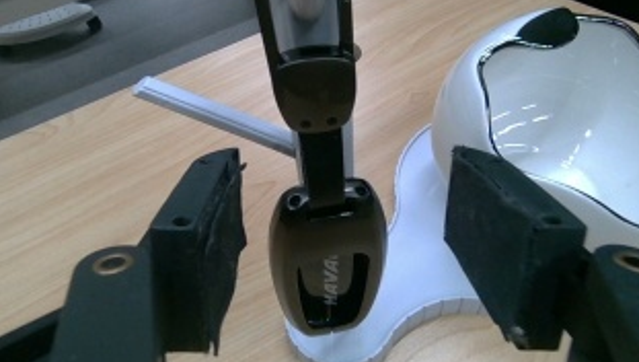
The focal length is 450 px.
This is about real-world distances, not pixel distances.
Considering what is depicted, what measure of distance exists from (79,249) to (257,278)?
125mm

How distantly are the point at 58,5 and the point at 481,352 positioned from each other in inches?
54.59

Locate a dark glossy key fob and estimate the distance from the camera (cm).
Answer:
[327, 258], 15.2 cm

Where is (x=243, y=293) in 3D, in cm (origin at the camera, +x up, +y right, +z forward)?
(-6.6, -4.5, 26.4)

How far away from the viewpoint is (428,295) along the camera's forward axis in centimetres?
24.4

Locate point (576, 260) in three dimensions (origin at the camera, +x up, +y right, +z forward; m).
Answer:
(-0.013, 0.042, 0.075)

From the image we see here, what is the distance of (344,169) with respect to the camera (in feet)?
0.420

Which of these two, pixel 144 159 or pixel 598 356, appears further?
pixel 144 159

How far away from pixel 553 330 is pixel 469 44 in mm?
396

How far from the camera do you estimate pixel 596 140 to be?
281 millimetres

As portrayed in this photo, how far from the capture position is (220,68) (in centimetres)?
42.5

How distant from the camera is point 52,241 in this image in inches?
11.68

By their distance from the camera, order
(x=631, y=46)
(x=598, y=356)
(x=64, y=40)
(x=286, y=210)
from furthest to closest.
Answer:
(x=64, y=40), (x=631, y=46), (x=286, y=210), (x=598, y=356)

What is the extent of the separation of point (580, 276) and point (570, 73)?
242 mm

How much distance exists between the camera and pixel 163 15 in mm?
1776

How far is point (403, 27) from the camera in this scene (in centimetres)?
45.4

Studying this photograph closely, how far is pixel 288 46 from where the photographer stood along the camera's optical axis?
0.335ft

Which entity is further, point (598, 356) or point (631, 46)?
point (631, 46)
